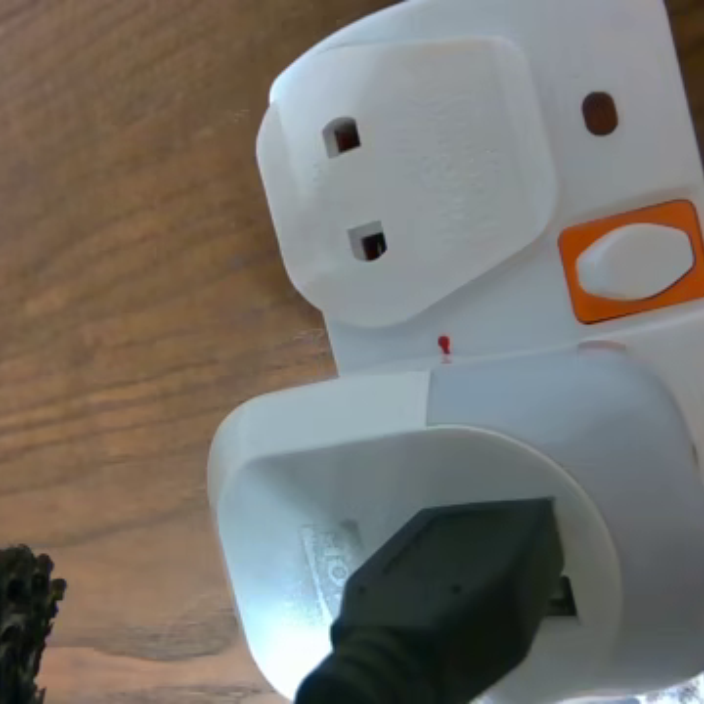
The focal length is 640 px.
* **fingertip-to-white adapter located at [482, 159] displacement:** right by 23 mm / up by 57 mm / forward by 32 mm
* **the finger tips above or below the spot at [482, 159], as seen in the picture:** below
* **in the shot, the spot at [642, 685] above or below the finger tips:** below
